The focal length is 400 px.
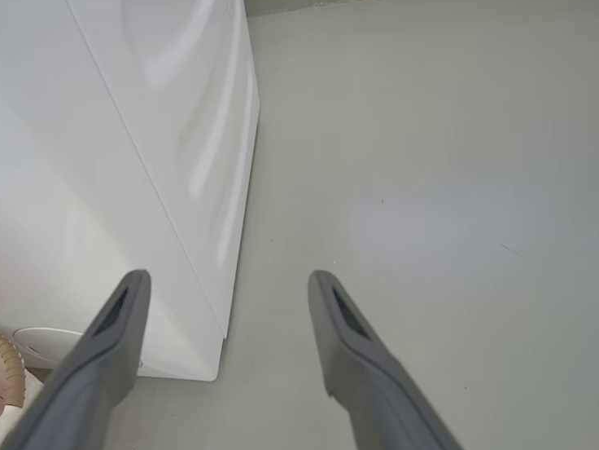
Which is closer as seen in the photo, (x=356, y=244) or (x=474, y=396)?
(x=474, y=396)

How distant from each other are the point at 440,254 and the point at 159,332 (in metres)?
0.31

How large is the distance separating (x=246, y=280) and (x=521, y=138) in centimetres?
38.3

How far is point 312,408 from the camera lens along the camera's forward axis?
0.35m

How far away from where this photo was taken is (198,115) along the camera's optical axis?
294 mm

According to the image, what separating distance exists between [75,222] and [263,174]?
1.285 ft

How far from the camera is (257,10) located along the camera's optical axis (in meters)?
0.85

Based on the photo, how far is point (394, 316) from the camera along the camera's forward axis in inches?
15.99

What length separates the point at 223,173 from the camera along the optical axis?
0.37m

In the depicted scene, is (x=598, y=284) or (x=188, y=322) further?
(x=598, y=284)

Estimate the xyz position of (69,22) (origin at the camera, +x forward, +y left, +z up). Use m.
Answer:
(0.136, 0.083, 0.075)

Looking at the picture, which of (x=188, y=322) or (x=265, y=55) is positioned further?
(x=265, y=55)

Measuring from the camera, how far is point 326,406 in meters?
0.35

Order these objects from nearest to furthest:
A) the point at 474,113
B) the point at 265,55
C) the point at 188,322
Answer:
1. the point at 188,322
2. the point at 474,113
3. the point at 265,55

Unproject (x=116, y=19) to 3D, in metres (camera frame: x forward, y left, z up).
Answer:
(0.171, 0.081, 0.093)

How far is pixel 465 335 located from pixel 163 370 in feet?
0.90

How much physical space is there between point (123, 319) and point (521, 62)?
726mm

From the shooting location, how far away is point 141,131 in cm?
19.5

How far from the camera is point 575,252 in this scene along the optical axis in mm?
444

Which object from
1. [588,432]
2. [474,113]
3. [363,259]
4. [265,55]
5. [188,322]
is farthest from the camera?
[265,55]

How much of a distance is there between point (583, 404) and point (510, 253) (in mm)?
150

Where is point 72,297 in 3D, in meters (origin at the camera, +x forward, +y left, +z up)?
(0.220, 0.138, -0.044)

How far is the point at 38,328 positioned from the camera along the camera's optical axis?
0.26 m
